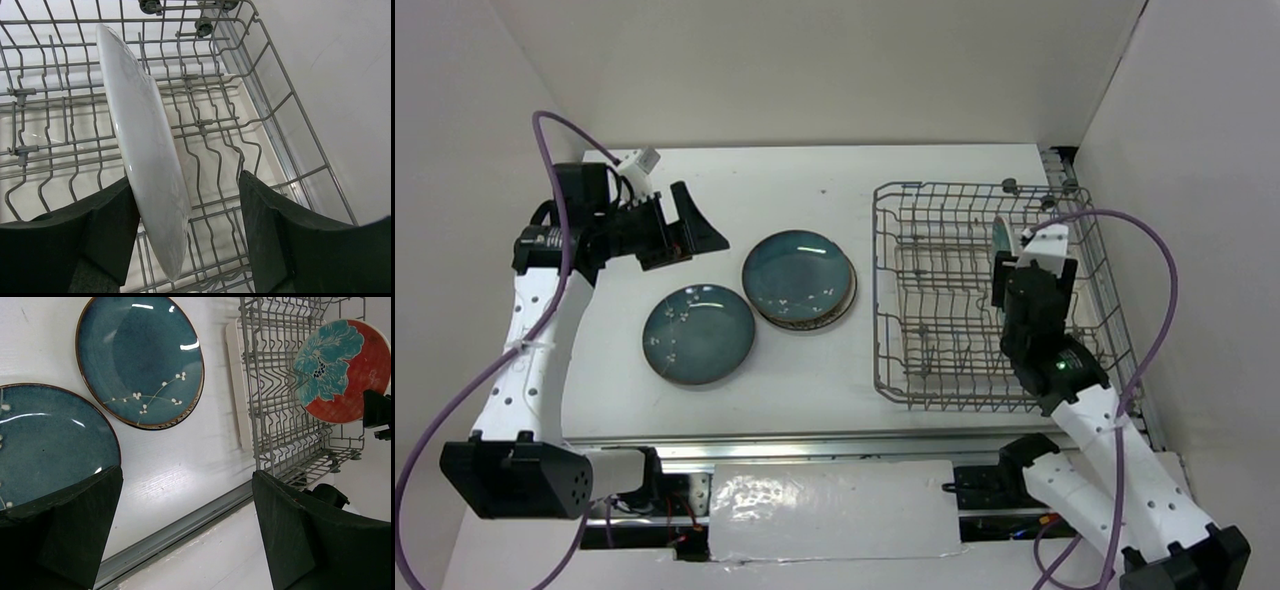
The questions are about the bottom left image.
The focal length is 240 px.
How much is the width of the turquoise flower near column 342, row 370?
Answer: 12.0 centimetres.
